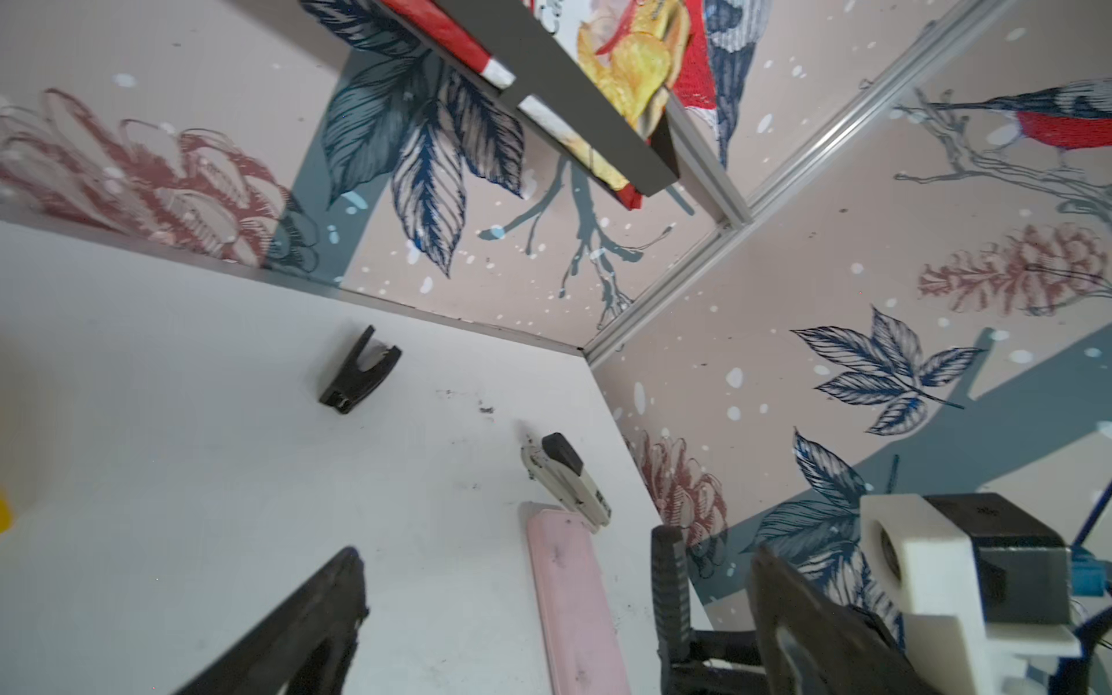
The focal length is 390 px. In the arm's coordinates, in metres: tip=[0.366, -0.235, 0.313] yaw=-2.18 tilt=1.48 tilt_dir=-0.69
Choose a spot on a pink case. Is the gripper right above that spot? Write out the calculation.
Pink case: pixel (581, 635)
Going straight down, the gripper lands: below the image
Error right in the image ≈ 0.273 m
Error up in the image ≈ 0.130 m
Image right, in the arm's axes = (cos(yaw), sin(yaw)) = (cos(-2.18), sin(-2.18)) = (-0.572, -0.820)
Image up, in the arm's axes = (-sin(yaw), cos(yaw)) = (0.820, -0.572)
Move = error right · image right + error up · image up = 0.273 · (-0.572, -0.820) + 0.130 · (0.820, -0.572) = (-0.050, -0.298) m
New position = tip + move = (0.366, -0.235) + (-0.050, -0.298) = (0.316, -0.533) m
Length of the move = √((-0.050)² + (-0.298)²) = 0.302 m
Lined up (within 0.02 m)? 0.302 ≥ 0.02, so no
